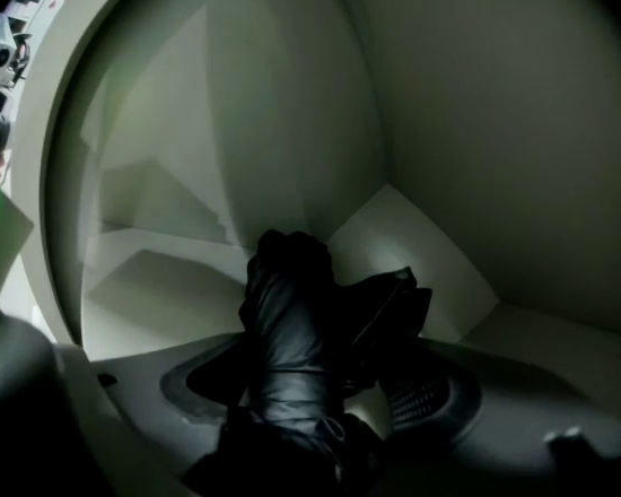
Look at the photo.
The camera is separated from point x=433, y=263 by 0.253m.
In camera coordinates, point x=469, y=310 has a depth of 0.217m.
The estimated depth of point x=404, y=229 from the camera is 0.273m.
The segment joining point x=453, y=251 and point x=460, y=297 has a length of 0.081m.
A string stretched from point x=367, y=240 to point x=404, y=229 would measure 0.068m.
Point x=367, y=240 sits 0.292m from the camera.
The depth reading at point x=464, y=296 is 0.224m.
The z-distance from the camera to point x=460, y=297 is 0.227m.
